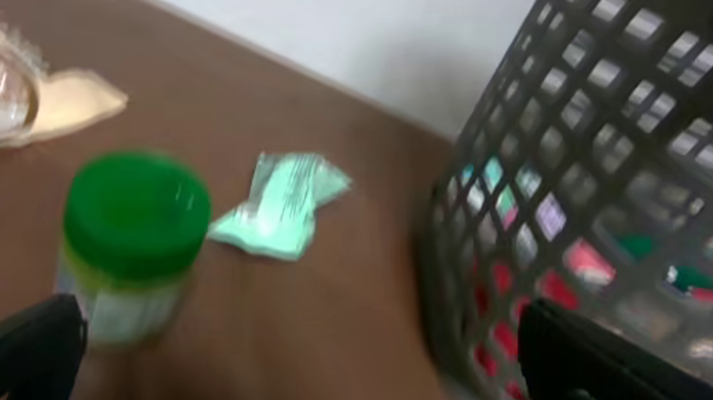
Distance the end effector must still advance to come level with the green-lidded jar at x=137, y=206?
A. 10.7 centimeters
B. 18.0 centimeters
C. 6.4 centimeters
A. 10.7 centimeters

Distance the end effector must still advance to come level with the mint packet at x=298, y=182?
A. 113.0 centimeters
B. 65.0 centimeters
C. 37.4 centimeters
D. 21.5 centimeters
D. 21.5 centimeters

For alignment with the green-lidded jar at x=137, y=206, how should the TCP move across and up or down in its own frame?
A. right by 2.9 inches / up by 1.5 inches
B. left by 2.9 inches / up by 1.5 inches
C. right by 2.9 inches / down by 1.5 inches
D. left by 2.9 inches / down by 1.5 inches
D. left by 2.9 inches / down by 1.5 inches

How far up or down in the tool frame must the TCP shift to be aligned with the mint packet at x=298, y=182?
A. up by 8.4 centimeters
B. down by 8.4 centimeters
B. down by 8.4 centimeters

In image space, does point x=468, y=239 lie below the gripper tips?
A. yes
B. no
B. no

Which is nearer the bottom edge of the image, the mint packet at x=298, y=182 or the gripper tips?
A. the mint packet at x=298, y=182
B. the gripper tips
B. the gripper tips

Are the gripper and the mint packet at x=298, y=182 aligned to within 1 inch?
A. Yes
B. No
B. No

